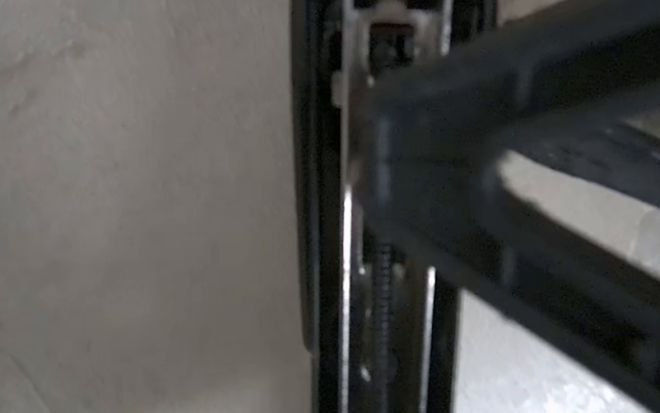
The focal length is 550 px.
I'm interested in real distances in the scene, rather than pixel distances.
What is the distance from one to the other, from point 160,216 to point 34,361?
39 mm

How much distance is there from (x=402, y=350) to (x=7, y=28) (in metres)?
0.099

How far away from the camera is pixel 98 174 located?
0.120 metres

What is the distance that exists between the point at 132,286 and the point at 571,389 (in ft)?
0.346

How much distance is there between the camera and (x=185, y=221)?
0.121 metres

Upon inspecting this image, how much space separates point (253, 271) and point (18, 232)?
48 mm

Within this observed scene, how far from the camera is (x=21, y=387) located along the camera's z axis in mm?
122

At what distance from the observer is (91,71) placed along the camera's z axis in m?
0.118

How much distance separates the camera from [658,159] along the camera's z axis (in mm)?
99

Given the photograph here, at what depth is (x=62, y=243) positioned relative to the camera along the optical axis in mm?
120

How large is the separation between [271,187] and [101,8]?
1.86 inches

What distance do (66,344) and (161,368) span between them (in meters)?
0.020

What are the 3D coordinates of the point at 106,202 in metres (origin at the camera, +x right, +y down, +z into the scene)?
(-0.046, 0.000, 0.120)

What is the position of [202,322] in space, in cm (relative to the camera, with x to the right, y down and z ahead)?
(-2.8, 2.4, 12.3)

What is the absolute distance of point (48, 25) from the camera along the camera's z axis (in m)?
0.117

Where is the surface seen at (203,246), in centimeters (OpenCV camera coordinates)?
(-2.7, 0.8, 12.2)

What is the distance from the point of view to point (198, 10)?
0.390ft

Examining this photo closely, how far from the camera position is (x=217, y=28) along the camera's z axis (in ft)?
0.391
